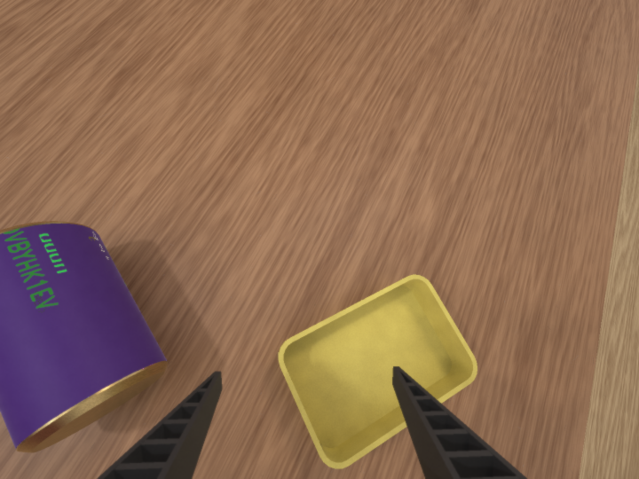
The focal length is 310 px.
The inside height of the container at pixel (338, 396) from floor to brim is 0.03m.
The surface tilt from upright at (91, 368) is 61 degrees.
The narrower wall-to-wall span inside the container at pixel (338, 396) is 0.08m.
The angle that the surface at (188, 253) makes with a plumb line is 90 degrees.
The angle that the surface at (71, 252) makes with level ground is 50 degrees.
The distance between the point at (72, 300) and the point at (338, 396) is 0.18m.
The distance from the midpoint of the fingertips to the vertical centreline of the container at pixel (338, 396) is 0.06m.
